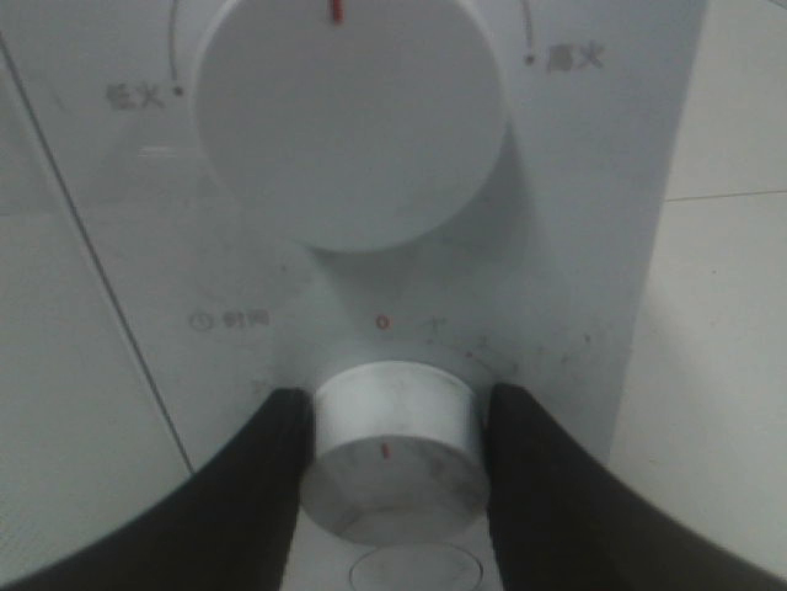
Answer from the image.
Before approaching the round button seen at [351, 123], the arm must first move 0.01 m left and 0.06 m up.
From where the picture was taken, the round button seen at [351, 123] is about 0.07 m away.
